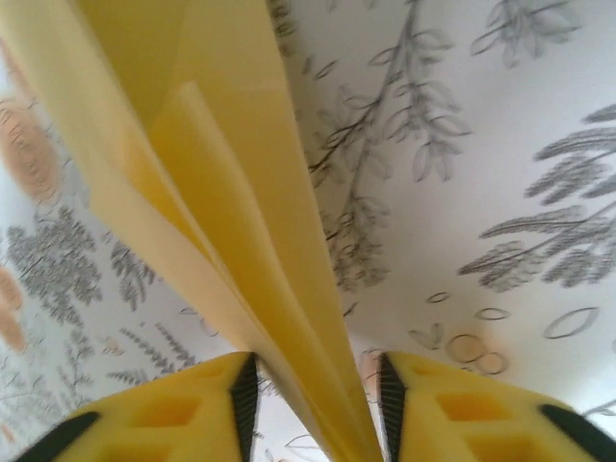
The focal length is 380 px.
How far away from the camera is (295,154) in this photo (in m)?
0.081

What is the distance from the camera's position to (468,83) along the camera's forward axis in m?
0.071

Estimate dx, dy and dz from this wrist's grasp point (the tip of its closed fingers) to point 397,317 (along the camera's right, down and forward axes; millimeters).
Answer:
(21, -12, 4)

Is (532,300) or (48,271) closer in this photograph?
(532,300)

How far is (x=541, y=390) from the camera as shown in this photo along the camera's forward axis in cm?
8.6

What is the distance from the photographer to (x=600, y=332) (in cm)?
7.6

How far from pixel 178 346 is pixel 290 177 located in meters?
0.105

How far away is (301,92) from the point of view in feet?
0.286

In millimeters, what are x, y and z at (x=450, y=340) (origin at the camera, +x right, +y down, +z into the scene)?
(35, 27, 93)

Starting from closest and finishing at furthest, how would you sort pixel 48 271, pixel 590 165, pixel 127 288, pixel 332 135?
pixel 590 165
pixel 332 135
pixel 127 288
pixel 48 271

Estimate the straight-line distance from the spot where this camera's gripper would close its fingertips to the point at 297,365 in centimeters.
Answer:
1.7

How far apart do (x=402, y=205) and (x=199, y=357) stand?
10.5 centimetres

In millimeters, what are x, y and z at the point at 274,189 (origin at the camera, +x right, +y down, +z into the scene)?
(-7, -9, 76)

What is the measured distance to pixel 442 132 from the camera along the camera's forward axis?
0.250 ft

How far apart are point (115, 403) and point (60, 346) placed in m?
0.181

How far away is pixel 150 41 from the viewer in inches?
2.98

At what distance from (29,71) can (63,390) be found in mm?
193

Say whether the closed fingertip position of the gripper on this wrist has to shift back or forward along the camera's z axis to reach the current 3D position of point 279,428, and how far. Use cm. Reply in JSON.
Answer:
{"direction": "forward", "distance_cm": 4.6}

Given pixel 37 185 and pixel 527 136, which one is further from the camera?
pixel 37 185

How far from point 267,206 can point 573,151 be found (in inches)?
2.27

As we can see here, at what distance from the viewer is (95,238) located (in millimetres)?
151

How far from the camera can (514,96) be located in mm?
68

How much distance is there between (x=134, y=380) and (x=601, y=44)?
207mm

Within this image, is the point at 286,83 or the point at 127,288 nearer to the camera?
the point at 286,83

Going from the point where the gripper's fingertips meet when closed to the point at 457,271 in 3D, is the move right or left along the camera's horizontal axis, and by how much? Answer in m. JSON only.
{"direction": "right", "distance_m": 0.032}

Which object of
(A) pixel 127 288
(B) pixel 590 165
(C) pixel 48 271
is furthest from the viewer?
(C) pixel 48 271

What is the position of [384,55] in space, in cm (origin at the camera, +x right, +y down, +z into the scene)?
(1.5, -3.6, 7.6)
